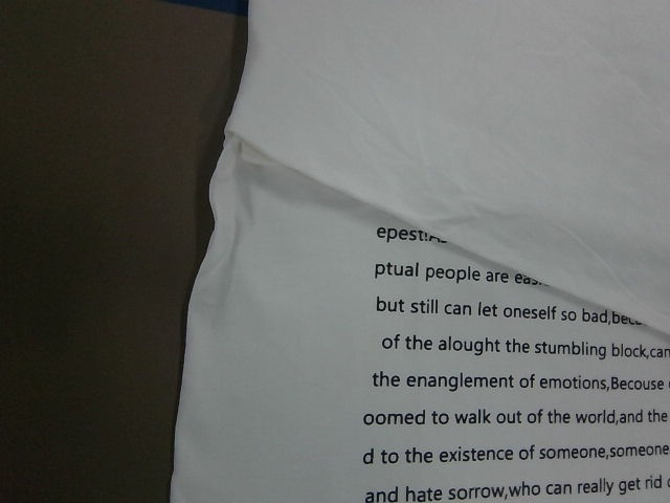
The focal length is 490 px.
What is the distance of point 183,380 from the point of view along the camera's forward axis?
0.263 meters

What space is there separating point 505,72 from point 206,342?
0.261 meters

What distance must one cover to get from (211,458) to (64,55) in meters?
0.234

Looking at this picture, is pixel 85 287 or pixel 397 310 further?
pixel 397 310

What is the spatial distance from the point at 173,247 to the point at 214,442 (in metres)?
0.108

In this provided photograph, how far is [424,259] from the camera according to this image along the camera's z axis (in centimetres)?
30.4

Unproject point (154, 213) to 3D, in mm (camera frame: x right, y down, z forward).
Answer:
(-101, -23, 271)

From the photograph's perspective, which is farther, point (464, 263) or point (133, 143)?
point (464, 263)

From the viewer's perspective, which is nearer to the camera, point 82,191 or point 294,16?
point 82,191

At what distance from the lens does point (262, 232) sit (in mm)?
279

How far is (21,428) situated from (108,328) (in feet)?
0.207

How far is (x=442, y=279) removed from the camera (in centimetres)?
30.5

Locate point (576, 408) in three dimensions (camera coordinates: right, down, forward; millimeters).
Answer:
(158, 101, 320)

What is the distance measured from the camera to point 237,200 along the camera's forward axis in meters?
0.278

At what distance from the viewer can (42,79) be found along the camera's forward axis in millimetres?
262

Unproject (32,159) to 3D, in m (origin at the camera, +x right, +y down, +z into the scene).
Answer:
(-0.161, -0.050, 0.258)

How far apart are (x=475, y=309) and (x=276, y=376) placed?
0.131 metres

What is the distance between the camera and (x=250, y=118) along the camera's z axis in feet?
0.933

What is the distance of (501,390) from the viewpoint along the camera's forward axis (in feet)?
1.010

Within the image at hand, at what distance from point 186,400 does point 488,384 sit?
181 millimetres

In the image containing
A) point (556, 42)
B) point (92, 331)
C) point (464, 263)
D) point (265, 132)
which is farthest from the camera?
point (556, 42)

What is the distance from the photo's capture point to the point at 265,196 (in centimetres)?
28.2

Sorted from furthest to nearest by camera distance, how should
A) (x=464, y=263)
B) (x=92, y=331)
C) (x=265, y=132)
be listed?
(x=464, y=263) > (x=265, y=132) > (x=92, y=331)
